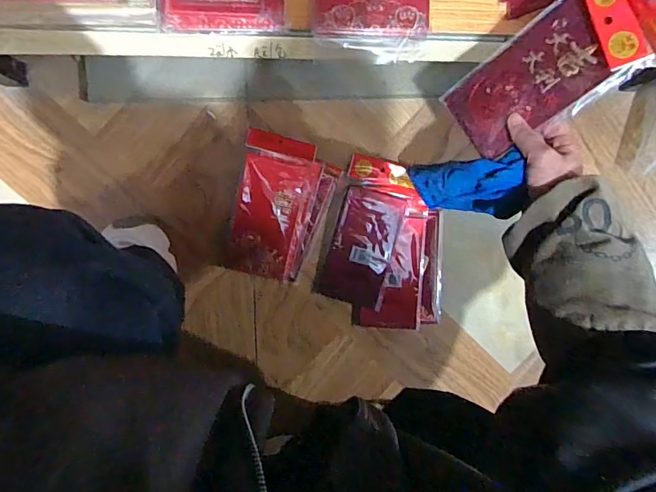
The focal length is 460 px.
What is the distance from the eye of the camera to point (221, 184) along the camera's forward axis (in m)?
0.651

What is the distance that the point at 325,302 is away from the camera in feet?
2.241

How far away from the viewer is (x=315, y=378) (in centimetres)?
69.3

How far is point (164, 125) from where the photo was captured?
64.0cm

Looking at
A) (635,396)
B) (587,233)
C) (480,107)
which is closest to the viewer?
(635,396)

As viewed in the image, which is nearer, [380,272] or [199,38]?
[199,38]

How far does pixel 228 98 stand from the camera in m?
0.644

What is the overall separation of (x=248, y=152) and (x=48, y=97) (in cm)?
27.7

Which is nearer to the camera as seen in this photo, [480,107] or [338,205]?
[480,107]

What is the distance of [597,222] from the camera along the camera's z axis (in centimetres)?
39.9

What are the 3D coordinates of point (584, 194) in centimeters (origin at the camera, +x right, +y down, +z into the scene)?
(23.0, -4.6, 41.1)

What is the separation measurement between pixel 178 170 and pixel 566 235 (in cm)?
49.7

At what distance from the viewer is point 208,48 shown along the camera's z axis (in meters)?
0.547

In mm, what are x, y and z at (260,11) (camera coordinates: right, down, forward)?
(-72, -251, 491)

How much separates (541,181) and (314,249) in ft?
1.082

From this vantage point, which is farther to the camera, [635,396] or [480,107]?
[480,107]

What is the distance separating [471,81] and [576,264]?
0.232m

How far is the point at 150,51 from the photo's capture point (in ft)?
1.799

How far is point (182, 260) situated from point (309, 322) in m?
0.205

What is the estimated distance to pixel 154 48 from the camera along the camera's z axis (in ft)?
1.790

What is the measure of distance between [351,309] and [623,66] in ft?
1.438

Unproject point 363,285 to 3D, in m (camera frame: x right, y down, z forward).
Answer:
(0.052, 0.058, 0.677)

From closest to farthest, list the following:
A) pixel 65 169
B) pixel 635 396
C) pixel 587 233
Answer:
pixel 635 396 → pixel 587 233 → pixel 65 169
